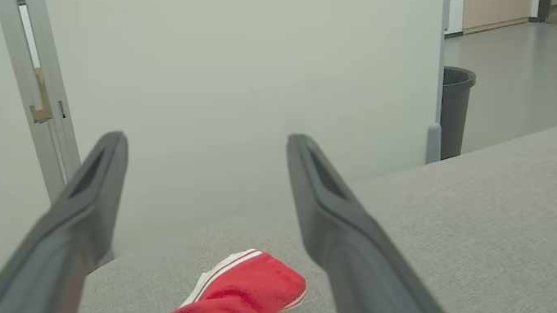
Operator: From the camera, how far is the surface at <3, 117>?
Robot: 0.667 m.
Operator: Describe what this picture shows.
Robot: Two dark gripper fingers reach over a grey speckled surface with a red and white piece of fabric on it, with a pale panel behind and a dark bin on the floor to the right.
Operator: Depth to the black bin at pixel <456, 104>, please.
Robot: 1.325 m.
Operator: In the actual world, the spot at pixel <528, 242> is how far from the black bin at pixel <456, 104>?
Robot: 0.893 m.
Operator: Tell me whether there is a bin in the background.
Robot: Yes, on the right.
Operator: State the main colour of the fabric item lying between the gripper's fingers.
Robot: The fabric item is mainly red.
Operator: How far off is the spot at pixel <528, 242> from whoever took this picture?
Robot: 0.508 m.
